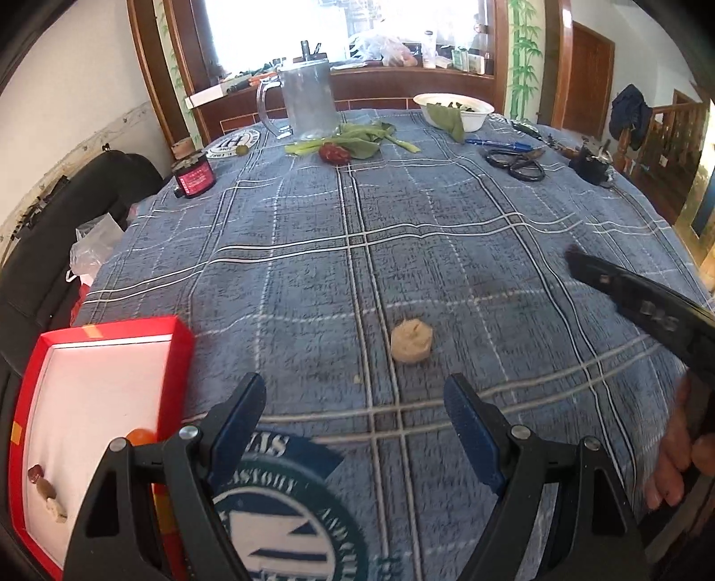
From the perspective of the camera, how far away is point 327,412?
0.148 metres

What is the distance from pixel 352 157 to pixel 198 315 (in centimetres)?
28.1

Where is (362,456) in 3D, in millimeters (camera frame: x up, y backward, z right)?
(-82, -131, 4)

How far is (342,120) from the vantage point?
451 millimetres

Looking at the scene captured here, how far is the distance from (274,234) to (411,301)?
14.6 cm

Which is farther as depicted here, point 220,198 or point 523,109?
point 523,109

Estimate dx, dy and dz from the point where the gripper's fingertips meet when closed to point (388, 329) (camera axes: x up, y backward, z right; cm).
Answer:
(1.7, -4.7, 2.2)

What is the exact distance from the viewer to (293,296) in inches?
7.99

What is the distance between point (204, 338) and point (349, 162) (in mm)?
280

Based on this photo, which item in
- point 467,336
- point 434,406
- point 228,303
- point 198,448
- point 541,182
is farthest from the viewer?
point 541,182

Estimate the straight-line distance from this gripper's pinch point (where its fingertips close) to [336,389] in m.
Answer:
0.032

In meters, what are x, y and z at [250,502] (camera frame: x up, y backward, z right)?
(-0.111, -0.116, -0.058)

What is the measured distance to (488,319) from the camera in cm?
17.4

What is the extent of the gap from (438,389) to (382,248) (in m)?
0.124

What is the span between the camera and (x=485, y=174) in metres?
0.276

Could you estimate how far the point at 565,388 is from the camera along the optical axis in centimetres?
13.5

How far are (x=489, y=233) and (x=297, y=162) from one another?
0.901 ft

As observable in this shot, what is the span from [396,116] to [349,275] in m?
0.443

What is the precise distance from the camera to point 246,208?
288 mm

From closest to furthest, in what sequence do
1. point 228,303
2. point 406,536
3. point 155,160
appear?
point 406,536 → point 228,303 → point 155,160

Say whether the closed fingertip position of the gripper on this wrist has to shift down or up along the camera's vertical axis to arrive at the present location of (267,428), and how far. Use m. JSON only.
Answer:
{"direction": "down", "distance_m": 0.039}

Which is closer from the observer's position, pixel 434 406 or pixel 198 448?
pixel 198 448

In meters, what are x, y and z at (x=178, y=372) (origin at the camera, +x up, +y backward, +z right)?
(-0.048, -0.155, -0.119)

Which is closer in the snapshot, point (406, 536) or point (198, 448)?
point (198, 448)

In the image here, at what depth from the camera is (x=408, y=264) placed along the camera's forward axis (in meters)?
0.211

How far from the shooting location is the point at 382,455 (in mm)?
131

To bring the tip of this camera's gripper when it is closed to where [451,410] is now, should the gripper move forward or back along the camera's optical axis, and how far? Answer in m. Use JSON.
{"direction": "back", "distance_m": 0.030}
